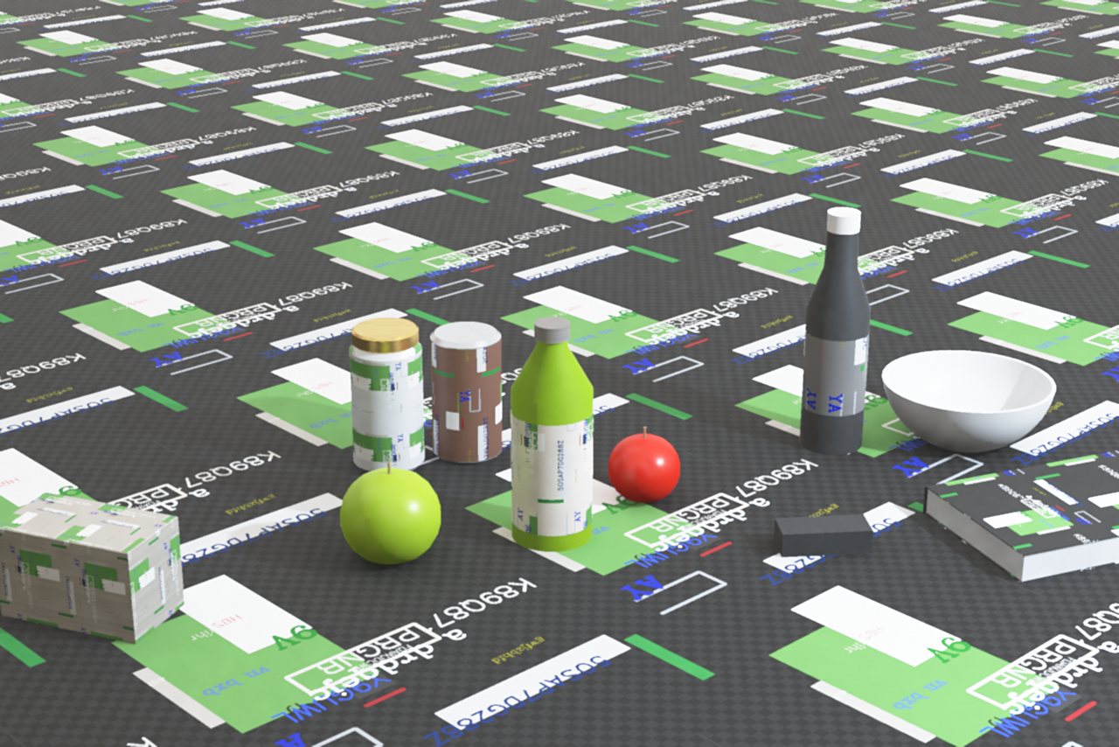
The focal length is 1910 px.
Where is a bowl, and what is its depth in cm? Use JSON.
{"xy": [969, 393], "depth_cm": 190.6}
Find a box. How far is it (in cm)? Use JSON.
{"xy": [90, 567], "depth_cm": 146.5}
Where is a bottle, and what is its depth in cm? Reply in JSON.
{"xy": [552, 445], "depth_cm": 159.0}
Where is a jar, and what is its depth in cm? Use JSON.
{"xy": [386, 394], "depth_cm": 173.5}
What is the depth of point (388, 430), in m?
1.748
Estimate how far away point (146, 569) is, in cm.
147.4
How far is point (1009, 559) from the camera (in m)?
1.589
